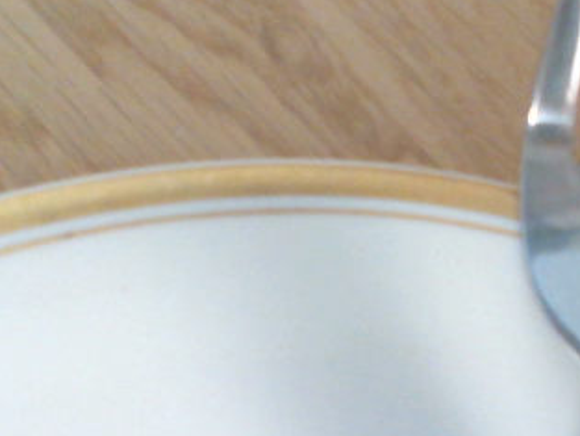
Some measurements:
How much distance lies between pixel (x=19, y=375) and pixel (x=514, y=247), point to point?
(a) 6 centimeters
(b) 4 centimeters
(a)
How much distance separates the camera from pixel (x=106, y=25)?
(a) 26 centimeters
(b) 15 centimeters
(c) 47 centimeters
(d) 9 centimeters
(b)
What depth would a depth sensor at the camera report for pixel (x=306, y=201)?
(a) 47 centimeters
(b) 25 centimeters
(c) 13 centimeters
(c)
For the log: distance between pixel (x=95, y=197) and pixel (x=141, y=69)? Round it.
3 centimeters
